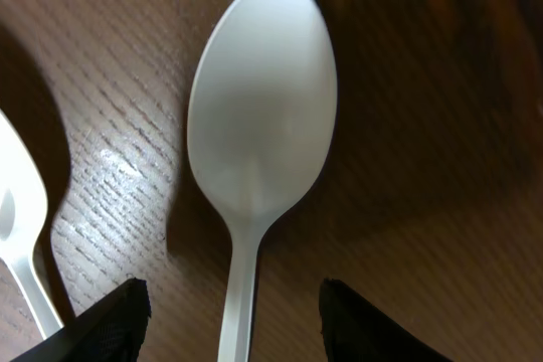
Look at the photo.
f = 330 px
The side-to-side move that centers the gripper on the spoon seen at (263, 88) is 1.0 cm to the right.
Centering the tool tip on the handle seen at (239, 300) calls for a sideways translation of 0.4 cm to the right.
To line the gripper up with the spoon seen at (263, 88) in its own frame, it must move 5.7 cm up.
In the gripper's camera frame, the direction toward the handle seen at (239, 300) is down.
